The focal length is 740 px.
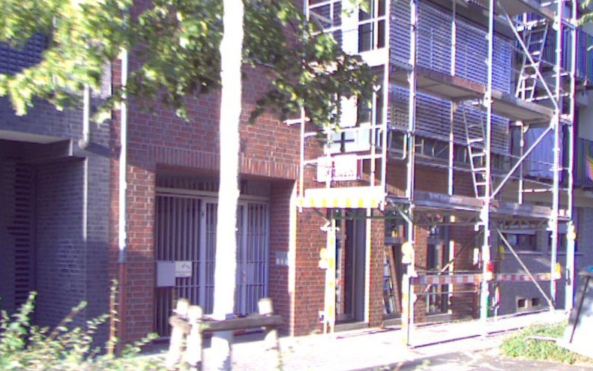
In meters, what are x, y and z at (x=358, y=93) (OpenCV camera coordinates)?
(0.44, -0.65, 5.73)

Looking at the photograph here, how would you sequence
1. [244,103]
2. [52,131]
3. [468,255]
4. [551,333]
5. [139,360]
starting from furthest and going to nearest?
[468,255]
[551,333]
[52,131]
[139,360]
[244,103]

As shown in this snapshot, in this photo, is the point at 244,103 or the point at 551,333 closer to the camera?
the point at 244,103

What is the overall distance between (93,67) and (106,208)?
257 inches

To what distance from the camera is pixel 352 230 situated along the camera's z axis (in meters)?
14.9

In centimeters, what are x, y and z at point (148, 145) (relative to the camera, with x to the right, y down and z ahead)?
(-211, -56, 1056)

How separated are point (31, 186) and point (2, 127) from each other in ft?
5.93

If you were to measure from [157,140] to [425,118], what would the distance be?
5.51 metres

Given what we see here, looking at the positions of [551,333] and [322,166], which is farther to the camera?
[322,166]

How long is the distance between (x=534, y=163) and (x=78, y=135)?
41.5ft

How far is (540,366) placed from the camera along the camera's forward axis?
34.0 ft

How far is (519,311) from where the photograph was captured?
19.2 metres

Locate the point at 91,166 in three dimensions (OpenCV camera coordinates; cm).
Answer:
(-274, -25, 975)

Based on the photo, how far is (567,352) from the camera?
11310 millimetres

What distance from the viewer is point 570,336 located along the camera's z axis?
35.3 ft

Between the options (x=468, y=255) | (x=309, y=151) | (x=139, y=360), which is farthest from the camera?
(x=468, y=255)

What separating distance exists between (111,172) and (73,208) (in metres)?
0.70

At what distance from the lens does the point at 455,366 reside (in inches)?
393

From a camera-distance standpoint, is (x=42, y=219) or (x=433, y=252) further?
(x=433, y=252)

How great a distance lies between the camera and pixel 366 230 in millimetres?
14795

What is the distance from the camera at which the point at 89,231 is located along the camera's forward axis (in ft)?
31.7

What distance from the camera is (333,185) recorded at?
45.1 feet

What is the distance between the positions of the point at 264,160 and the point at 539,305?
36.7 ft
